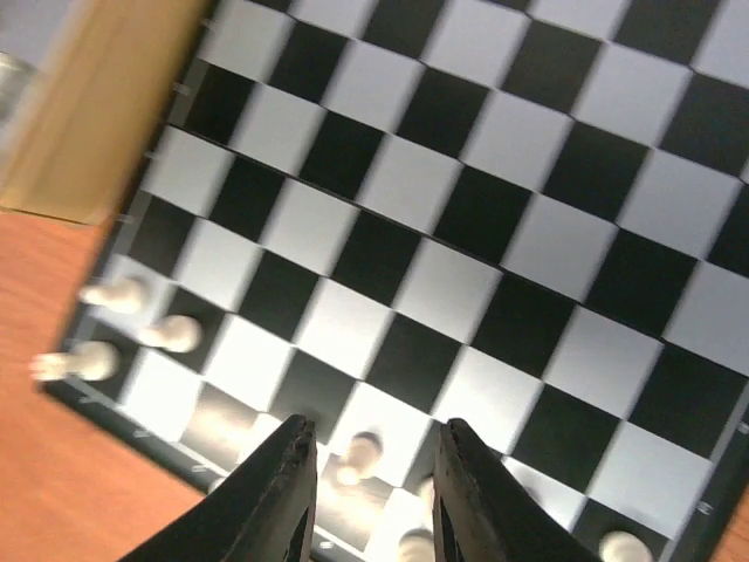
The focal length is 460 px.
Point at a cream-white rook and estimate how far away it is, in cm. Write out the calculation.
Position in the image: (363, 456)
Edge pixels: (345, 453), (374, 467)
Span in the image = √((374 - 345)² + (467 - 453)²) = 32 px
Physical span ≈ 1.2 cm
Distance = focal length · physical span / span in the image = 460 · 1.2 / 32 = 17.2 cm
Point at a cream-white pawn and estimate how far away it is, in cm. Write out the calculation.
Position in the image: (123, 295)
Edge pixels: (112, 281), (112, 310)
Span in the image = 310 - 281 = 29 px
Physical span ≈ 1.3 cm
Distance = focal length · physical span / span in the image = 460 · 1.3 / 29 = 20.6 cm
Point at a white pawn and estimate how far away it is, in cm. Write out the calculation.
Position in the image: (178, 333)
Edge pixels: (147, 327), (201, 338)
Span in the image = √((201 - 147)² + (338 - 327)²) = 55 px
Physical span ≈ 2.3 cm
Distance = focal length · physical span / span in the image = 460 · 2.3 / 55 = 19.2 cm
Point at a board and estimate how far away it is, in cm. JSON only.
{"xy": [423, 213], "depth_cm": 18.4}
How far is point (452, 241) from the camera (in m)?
0.181
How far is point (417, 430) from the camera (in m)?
0.181
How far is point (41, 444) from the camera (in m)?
0.231
